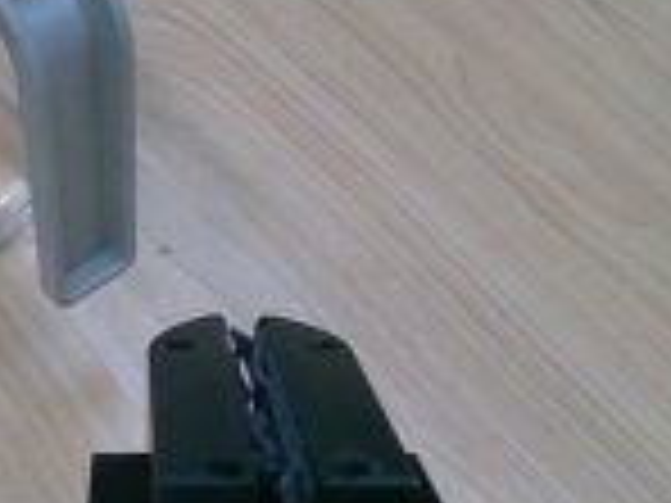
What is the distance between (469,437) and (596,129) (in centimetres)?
12.0

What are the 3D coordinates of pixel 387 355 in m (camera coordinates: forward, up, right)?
(0.241, -0.025, 0.012)

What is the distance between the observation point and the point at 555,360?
9.89 inches

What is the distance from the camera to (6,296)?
0.749 feet

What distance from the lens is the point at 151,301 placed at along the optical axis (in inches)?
9.33

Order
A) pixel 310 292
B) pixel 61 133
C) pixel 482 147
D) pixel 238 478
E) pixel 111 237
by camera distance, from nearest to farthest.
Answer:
pixel 238 478 < pixel 61 133 < pixel 111 237 < pixel 310 292 < pixel 482 147

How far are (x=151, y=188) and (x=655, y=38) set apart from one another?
0.18 m

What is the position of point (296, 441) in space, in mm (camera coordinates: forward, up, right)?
(85, -16, -3)

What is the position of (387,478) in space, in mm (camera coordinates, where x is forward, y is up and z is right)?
(80, -18, 4)

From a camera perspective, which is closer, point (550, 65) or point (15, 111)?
point (15, 111)

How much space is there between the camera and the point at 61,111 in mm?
174

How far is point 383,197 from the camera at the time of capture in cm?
27.5

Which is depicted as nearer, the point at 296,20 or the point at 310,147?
the point at 310,147

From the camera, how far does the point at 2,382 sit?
0.21 metres

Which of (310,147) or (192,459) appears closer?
(192,459)

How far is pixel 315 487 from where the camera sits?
78 mm

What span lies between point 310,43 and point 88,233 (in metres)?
0.14

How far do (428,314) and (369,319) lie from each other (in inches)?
0.60

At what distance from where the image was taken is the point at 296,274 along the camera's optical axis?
0.25m

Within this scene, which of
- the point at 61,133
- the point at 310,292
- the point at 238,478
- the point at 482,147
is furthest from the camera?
the point at 482,147

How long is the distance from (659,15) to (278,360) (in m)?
0.29

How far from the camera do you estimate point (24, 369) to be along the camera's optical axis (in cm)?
21.6
